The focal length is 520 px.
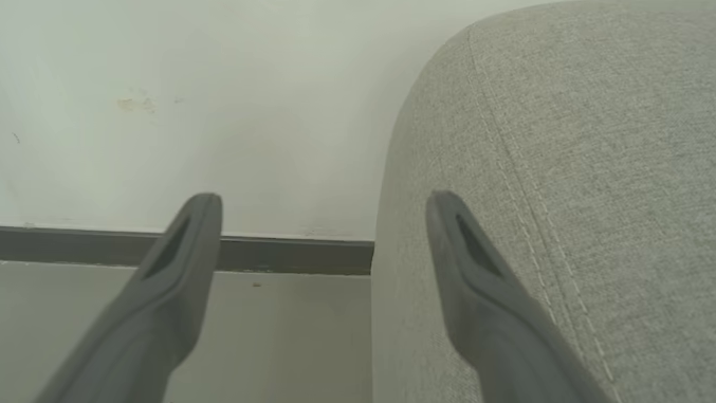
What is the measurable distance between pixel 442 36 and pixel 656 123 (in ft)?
0.793

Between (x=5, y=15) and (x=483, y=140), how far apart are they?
0.410m

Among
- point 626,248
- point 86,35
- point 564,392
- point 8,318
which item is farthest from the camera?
point 8,318

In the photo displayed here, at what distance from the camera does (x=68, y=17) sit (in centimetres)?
41.0

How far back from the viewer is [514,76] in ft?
0.817

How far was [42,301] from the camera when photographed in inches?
21.08

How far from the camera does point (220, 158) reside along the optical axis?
1.601 ft

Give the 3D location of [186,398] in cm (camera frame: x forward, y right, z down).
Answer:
(45.8, -15.3, 17.6)

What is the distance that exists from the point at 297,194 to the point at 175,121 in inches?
5.25

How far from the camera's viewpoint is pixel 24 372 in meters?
0.471

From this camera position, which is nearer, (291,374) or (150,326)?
(150,326)

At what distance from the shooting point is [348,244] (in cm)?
54.5

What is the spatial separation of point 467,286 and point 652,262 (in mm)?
86

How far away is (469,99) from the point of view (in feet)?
0.852

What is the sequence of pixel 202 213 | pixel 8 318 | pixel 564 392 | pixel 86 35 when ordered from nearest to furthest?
1. pixel 564 392
2. pixel 202 213
3. pixel 86 35
4. pixel 8 318

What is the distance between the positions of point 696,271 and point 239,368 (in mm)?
423

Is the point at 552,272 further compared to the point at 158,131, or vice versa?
the point at 158,131

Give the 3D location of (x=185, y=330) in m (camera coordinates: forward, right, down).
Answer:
(0.090, -0.030, 0.023)

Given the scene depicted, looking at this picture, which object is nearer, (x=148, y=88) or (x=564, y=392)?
(x=564, y=392)

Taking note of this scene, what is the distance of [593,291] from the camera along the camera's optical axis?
0.485 feet

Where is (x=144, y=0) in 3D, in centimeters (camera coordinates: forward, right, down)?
(39.8, -16.8, -15.8)

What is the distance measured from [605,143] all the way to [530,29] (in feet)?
0.404

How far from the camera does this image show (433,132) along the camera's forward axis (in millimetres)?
272
